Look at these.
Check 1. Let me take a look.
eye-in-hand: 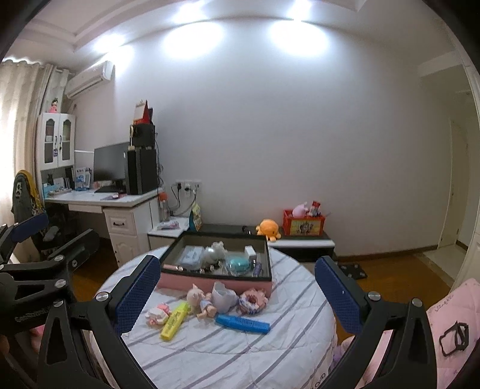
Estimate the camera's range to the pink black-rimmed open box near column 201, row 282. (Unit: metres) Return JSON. {"answer_m": 0.38}
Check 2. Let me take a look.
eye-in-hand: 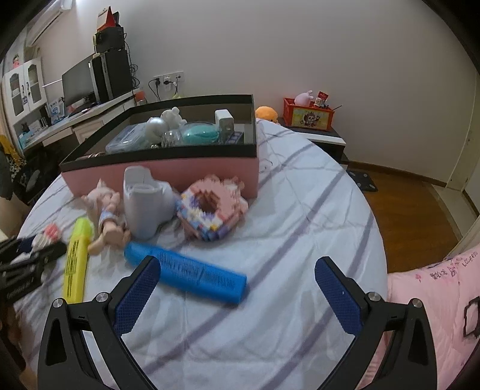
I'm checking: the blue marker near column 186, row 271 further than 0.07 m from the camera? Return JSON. {"answer": true}
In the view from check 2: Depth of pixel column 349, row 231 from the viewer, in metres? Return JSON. {"answer_m": 0.15}
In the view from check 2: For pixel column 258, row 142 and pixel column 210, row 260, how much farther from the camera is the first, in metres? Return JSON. {"answer_m": 0.14}
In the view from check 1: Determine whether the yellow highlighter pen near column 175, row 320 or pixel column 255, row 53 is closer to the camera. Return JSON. {"answer": "yellow highlighter pen near column 175, row 320"}
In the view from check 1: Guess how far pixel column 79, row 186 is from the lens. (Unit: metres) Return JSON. {"answer_m": 1.66}
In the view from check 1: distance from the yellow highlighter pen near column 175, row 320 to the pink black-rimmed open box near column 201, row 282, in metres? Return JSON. {"answer_m": 0.11}
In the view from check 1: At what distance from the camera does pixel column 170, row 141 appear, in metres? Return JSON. {"answer_m": 1.54}
